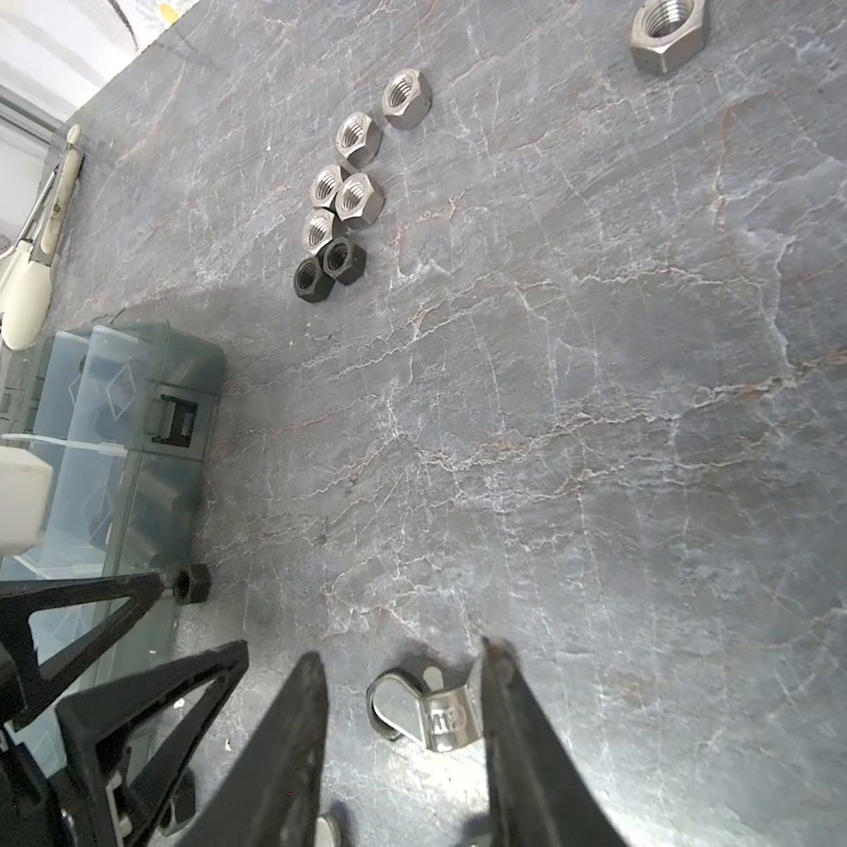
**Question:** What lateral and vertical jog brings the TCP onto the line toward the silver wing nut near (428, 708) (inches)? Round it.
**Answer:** right by 0 inches and down by 3 inches

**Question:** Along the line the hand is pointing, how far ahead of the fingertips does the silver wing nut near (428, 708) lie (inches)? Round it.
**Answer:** about 2 inches

